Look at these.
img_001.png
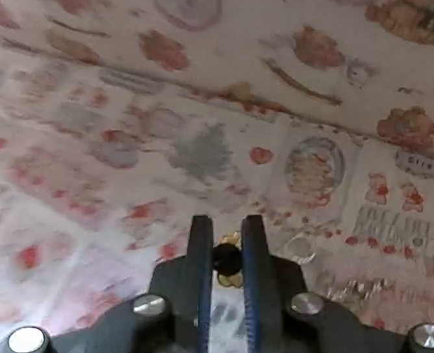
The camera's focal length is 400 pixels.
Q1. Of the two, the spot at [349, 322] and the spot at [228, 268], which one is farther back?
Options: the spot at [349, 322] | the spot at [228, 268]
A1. the spot at [228, 268]

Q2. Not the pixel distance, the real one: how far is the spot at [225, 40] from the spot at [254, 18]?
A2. 2.2 centimetres

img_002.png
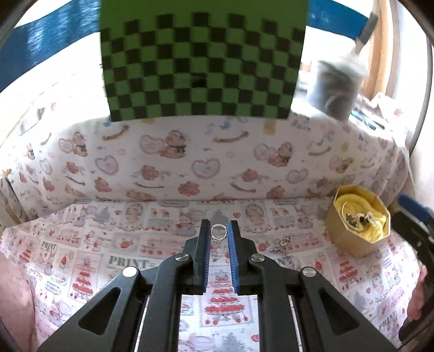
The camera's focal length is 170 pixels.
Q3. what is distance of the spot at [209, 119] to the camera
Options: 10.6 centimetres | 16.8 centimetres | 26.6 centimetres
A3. 16.8 centimetres

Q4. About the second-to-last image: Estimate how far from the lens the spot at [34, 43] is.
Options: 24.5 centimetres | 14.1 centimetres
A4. 24.5 centimetres

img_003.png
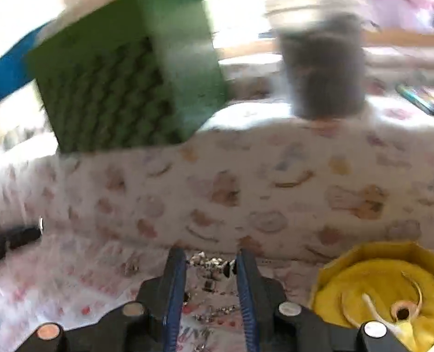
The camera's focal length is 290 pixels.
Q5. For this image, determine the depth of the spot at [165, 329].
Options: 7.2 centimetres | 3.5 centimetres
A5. 7.2 centimetres

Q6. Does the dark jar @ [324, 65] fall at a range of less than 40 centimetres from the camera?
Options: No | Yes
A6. Yes

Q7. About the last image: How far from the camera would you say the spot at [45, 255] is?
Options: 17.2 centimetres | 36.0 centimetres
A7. 36.0 centimetres

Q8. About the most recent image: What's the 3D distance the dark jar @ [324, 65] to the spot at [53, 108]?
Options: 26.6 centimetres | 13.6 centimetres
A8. 26.6 centimetres

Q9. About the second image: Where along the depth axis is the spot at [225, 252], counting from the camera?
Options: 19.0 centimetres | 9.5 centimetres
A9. 19.0 centimetres

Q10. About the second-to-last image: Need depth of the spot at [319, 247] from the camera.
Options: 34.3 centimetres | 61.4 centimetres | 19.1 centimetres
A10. 19.1 centimetres

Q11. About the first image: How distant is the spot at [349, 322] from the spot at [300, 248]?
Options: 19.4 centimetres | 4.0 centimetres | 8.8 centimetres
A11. 8.8 centimetres

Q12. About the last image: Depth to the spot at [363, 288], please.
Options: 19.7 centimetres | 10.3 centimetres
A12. 19.7 centimetres

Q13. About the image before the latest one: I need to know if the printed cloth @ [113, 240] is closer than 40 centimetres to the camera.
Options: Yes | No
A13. Yes

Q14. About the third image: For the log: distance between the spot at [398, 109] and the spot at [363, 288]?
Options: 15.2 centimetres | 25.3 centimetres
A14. 15.2 centimetres

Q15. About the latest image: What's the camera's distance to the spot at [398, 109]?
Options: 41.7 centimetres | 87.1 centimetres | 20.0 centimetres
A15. 20.0 centimetres

